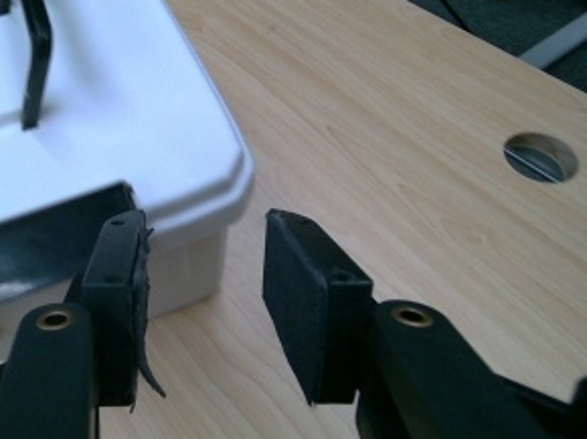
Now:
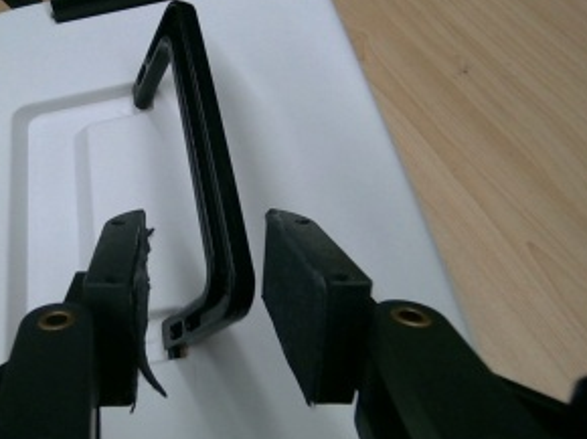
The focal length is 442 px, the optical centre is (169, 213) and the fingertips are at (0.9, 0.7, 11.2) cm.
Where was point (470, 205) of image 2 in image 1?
[286, 110]
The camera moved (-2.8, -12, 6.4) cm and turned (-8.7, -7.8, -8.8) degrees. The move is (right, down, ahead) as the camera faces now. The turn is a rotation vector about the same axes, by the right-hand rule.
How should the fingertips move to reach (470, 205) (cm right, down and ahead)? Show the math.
Same point in image 1: (286, 110)
Lens distortion: small
With the camera's turn undone = (286, 110) rotated by (8.7, 7.8, 8.8) degrees = (382, 55)
Disparity in y = 55 - 205 = -150 px
Pixels from centre = 55 - 213 = -158 px
Depth = (focal length × move down - pixels from centre × move ahead) / disparity = (442 × (-12) - (-158) × 6.4) / (-150) = (-5304 - (-1011.2)) / (-150) = -4292.8 / (-150) = 28.6 cm
Right of the camera ≈ 19.7 cm
Down from the camera ≈ -0.6 cm
From the fingertips = (right, down, depth) - fingertips = (19.7, -0.6, 28.6) - (0.9, 0.7, 11.2) = (18.8, -1.3, 17.4) cm
Between the fingers? no
